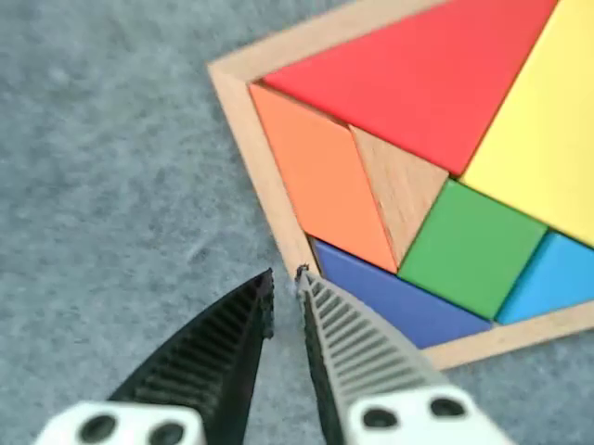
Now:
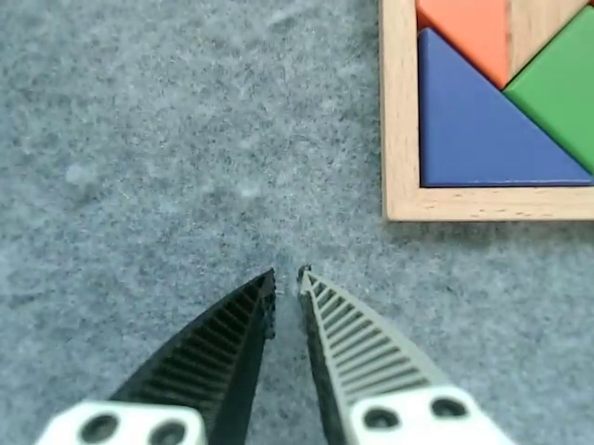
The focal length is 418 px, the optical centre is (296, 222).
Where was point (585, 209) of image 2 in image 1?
[490, 347]
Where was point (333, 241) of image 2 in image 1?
[306, 407]
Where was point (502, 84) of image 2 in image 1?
[394, 269]
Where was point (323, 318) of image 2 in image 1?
on the gripper
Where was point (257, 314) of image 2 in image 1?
on the gripper
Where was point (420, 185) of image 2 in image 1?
hidden
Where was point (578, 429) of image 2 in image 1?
out of view
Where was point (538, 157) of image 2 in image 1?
[440, 320]
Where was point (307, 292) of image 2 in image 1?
on the gripper
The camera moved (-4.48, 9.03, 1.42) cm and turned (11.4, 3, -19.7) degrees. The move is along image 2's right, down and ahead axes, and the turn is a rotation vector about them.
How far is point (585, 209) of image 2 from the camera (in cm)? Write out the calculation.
In image 1: (490, 347)
Lens distortion: small
Without the rotation = (490, 347) rotated by (-11.4, -3, 19.7) degrees = (410, 501)
Disparity in y = 501 − 209 = 292 px
Pixels from centre = 501 − 222 = 279 px
Depth = (focal length × move down − pixels from centre × move ahead) ÷ disparity = (418 × 9.03 − 279 × 1.42) ÷ 292 = (3774.54 − 396.18) ÷ 292 = 3378.36 ÷ 292 = 11.6 cm
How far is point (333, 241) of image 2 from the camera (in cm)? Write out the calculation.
In image 1: (306, 407)
Lens distortion: small
Without the rotation = (306, 407) rotated by (-11.4, -3, 19.7) degrees = (198, 504)
Disparity in y = 504 − 241 = 263 px
Pixels from centre = 504 − 222 = 282 px
Depth = (focal length × move down − pixels from centre × move ahead) ÷ disparity = (418 × 9.03 − 282 × 1.42) ÷ 263 = (3774.54 − 400.44) ÷ 263 = 3374.1 ÷ 263 = 12.8 cm
